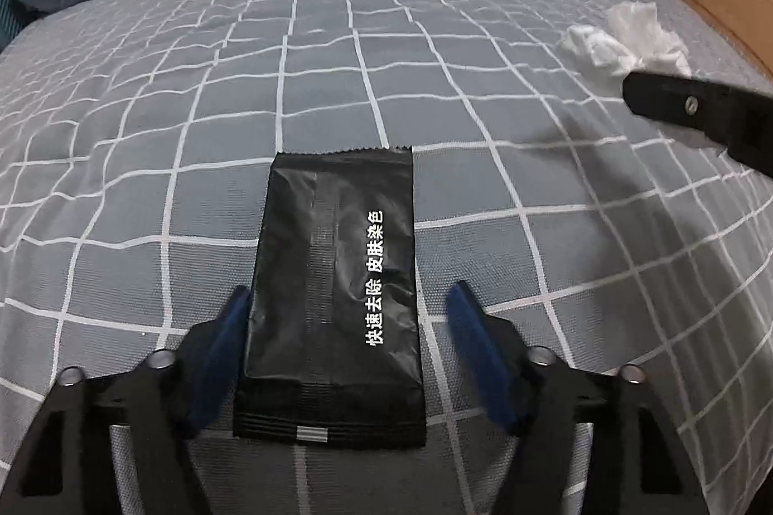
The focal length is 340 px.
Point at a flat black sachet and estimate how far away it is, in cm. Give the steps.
Pixel: (336, 277)
Edges: (252, 298), (416, 298)
Size in the image = 416 − 252 = 164 px
True size ≈ 5.4 cm
Distance from the camera = focal length × true size / size in the image = 340 × 5.4 / 164 = 11.2 cm
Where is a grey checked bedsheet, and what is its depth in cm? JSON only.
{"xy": [185, 120], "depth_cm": 16.5}
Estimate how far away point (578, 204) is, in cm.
13.0
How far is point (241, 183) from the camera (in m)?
0.139
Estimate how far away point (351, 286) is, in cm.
11.2
